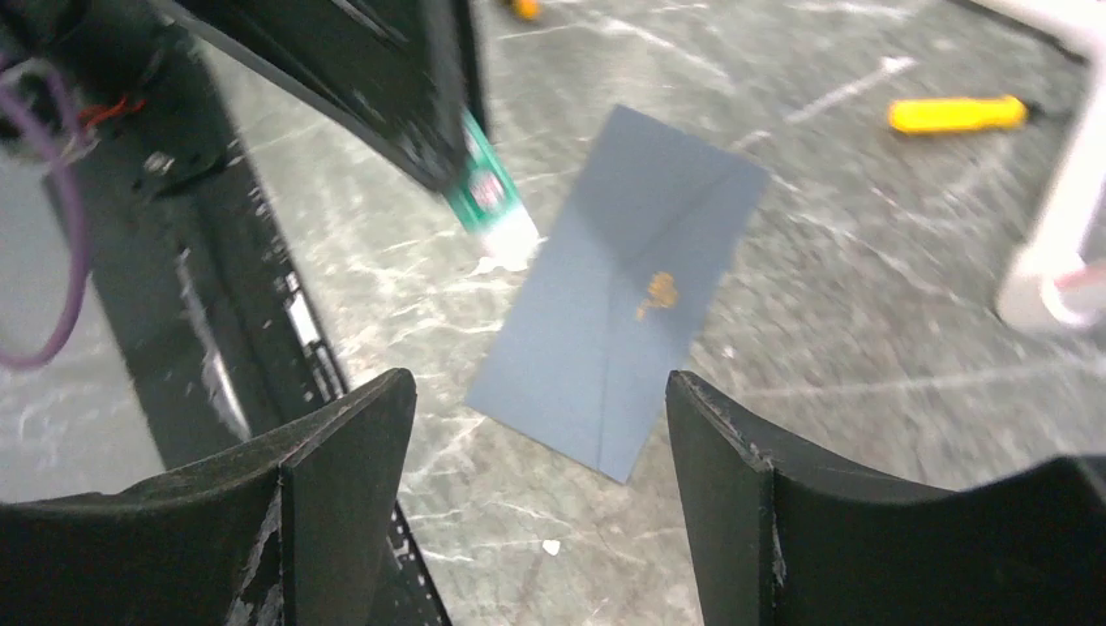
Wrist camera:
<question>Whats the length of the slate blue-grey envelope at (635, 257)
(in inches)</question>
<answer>Best guess, 8.6 inches.</answer>
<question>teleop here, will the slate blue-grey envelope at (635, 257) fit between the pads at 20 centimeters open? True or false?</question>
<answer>true</answer>
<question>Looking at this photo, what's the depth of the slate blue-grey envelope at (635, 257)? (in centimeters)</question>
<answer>I'd estimate 36.2 centimeters.</answer>
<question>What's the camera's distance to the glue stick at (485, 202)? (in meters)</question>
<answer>0.163 meters from the camera.</answer>
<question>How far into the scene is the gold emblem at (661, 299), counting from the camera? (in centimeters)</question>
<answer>Somewhere near 35.8 centimeters.</answer>
